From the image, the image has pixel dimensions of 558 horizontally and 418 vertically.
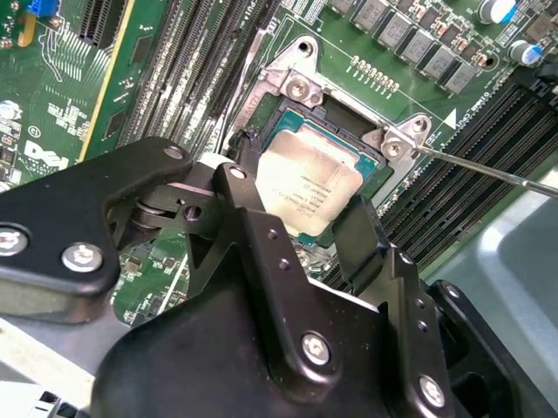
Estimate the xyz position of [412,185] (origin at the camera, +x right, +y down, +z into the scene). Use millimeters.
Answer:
(61, -10, 156)

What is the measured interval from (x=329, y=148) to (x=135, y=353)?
10.9cm

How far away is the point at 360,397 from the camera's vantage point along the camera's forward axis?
2.66 inches

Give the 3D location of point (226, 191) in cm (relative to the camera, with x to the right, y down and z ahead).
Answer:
(-1.5, -0.5, 10.4)

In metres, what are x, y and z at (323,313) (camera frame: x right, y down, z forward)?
(0.010, 0.023, 0.073)

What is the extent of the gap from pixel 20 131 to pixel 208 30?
9.6cm

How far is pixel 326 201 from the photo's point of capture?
153 mm

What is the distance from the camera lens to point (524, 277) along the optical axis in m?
0.144

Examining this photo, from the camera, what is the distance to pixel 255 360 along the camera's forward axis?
0.209ft

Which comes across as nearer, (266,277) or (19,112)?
(266,277)

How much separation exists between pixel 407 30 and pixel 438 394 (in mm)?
113

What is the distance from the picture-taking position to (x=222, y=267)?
94mm

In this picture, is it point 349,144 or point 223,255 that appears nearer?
point 223,255

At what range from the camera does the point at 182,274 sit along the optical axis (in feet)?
0.628

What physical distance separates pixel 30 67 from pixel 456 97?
0.169 m

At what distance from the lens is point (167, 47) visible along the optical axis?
0.127 m

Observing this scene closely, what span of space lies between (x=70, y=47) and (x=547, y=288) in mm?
207

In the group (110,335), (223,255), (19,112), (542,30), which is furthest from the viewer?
(19,112)

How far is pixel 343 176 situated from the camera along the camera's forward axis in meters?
0.147

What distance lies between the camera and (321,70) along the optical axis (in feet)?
0.433

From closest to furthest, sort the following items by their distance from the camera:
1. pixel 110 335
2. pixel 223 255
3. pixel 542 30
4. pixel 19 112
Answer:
1. pixel 110 335
2. pixel 223 255
3. pixel 542 30
4. pixel 19 112

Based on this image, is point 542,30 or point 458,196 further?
point 458,196

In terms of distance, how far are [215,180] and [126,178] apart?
3.2cm
